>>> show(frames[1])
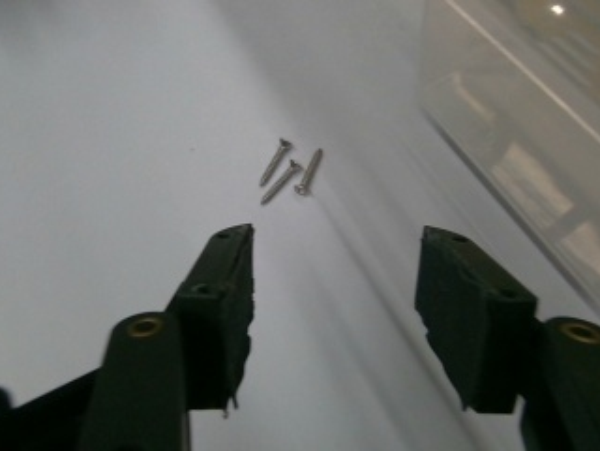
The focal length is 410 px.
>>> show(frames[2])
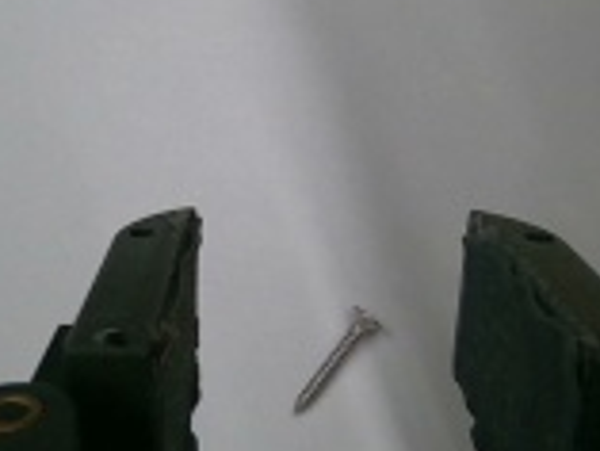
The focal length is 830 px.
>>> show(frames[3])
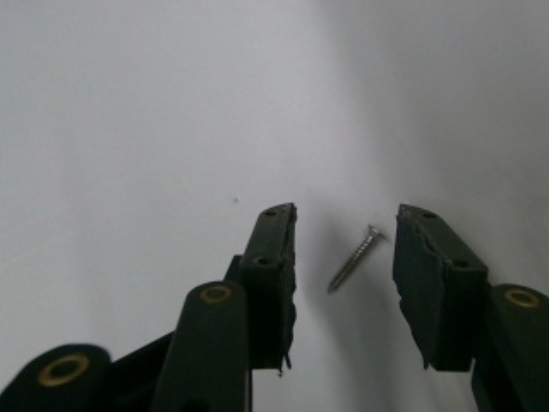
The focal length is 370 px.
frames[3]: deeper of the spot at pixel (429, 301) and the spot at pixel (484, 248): the spot at pixel (484, 248)
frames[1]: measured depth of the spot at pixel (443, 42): 20.5 centimeters
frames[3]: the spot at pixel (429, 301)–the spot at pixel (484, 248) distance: 5.0 centimeters
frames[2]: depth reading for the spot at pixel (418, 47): 18.6 centimeters
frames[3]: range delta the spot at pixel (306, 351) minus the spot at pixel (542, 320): 5.9 centimeters
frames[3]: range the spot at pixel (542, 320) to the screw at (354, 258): 6.3 centimeters
